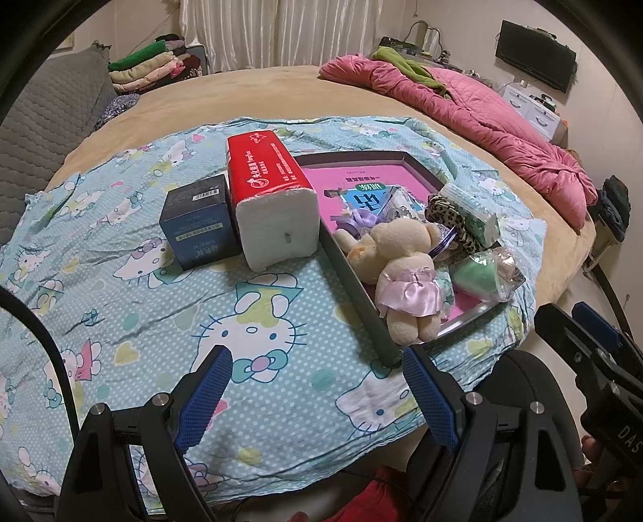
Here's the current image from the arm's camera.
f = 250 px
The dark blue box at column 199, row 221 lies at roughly 22.0 centimeters from the camera.
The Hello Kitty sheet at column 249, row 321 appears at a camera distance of 22.0 centimeters.
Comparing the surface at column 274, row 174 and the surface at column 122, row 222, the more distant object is the surface at column 122, row 222.
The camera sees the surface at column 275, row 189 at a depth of 19.4 centimeters.
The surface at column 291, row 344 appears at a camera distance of 21.0 centimeters.
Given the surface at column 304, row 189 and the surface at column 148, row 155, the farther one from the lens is the surface at column 148, row 155.
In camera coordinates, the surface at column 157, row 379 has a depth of 17.1 centimeters.
